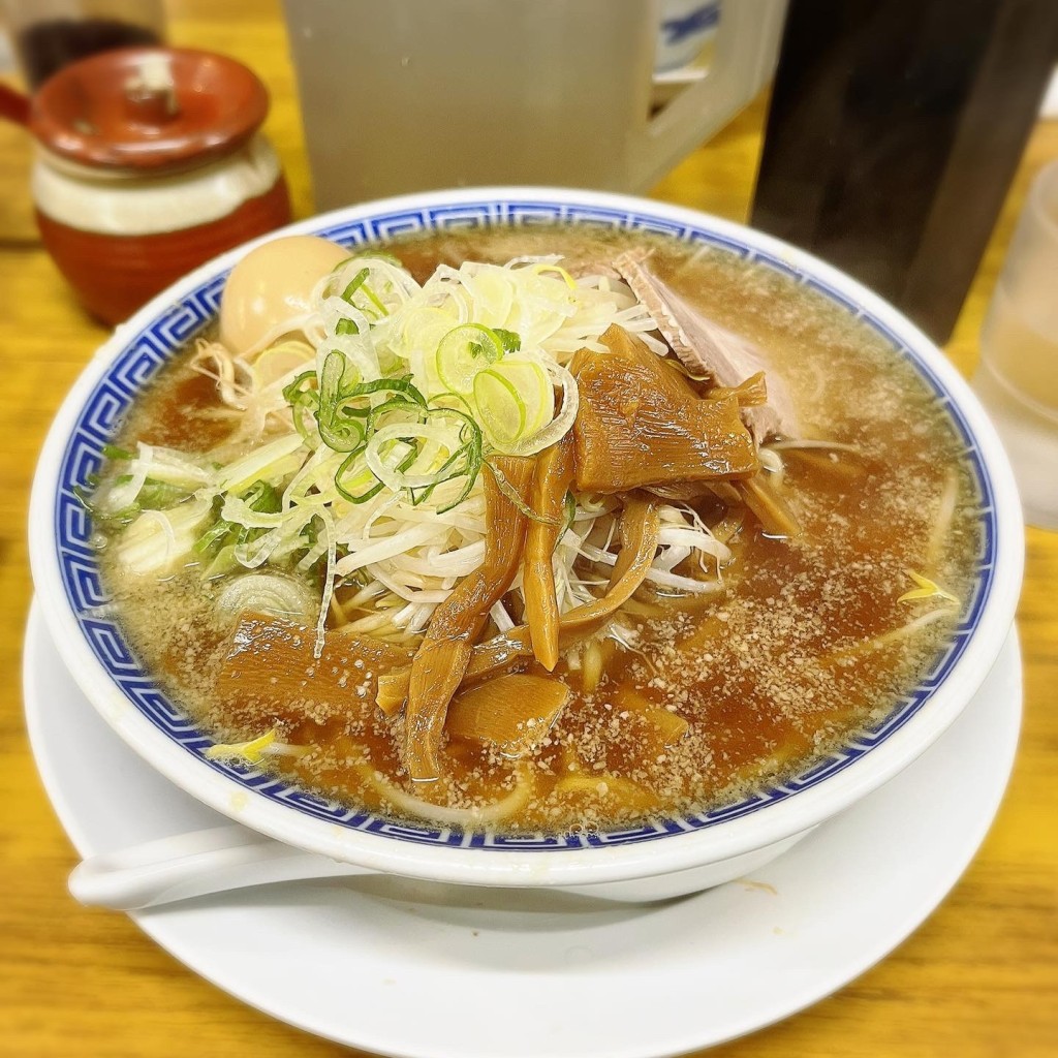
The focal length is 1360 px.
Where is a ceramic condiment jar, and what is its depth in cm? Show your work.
Location: (150, 170)
Edges: (68, 278), (232, 60)
Apparent span = sqrt((232 - 68)^2 + (278 - 60)^2) = 273 px
True span: about 8.6 cm
Distance = focal length * true span / apparent span = 1360 * 8.6 / 273 = 42.8 cm
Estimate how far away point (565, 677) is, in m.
0.299
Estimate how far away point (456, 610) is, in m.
0.293
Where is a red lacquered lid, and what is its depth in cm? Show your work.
Location: (148, 109)
Edges: (30, 116), (267, 100)
Apparent span = sqrt((267 - 30)^2 + (116 - 100)^2) = 238 px
True span: about 7.5 cm
Distance = focal length * true span / apparent span = 1360 * 7.5 / 238 = 42.9 cm
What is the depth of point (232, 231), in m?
0.437
